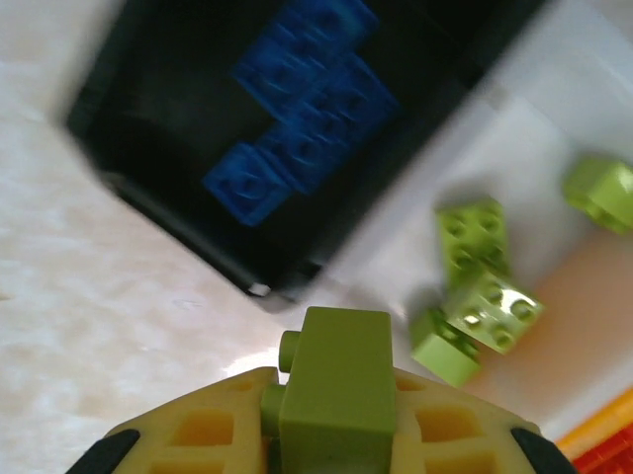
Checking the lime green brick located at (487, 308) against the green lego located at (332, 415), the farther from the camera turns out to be the lime green brick.
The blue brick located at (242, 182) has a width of 37 mm.
